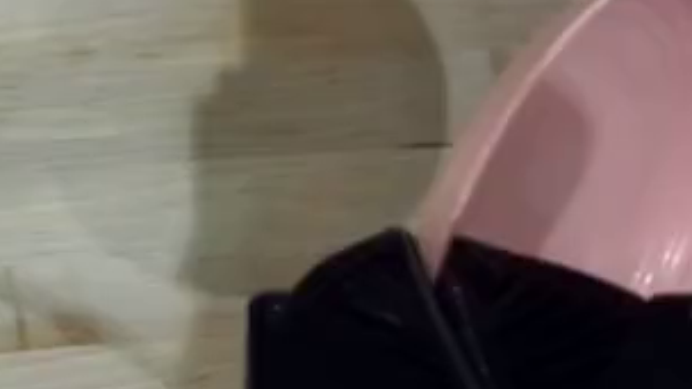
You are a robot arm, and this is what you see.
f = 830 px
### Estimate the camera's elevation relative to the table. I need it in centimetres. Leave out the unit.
40.8

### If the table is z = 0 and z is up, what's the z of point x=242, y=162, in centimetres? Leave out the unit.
0.0

